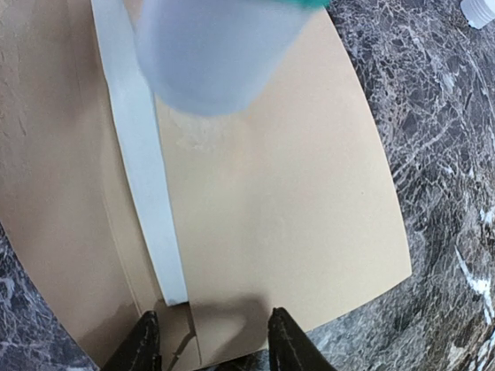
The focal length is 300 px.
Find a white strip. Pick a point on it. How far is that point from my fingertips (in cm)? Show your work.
Where the fingertips would meet: at (215, 323), depth ≈ 9.2 cm
White strip: at (132, 101), depth ≈ 10.5 cm
Ahead = object depth − fingertip depth = 10.5 − 9.2 = 1.3 cm
Right of the fingertips ≈ -3.0 cm
Down from the fingertips ≈ -7.6 cm
Straight-line distance = √(ahead² + right² + down²) = √(1.3² + (-3.0)² + (-7.6)²) = 8.3 cm
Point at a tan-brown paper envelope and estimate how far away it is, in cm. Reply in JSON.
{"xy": [288, 213], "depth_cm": 10.5}
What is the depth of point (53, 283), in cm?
9.2
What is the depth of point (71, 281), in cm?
9.2
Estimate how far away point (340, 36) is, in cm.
12.3
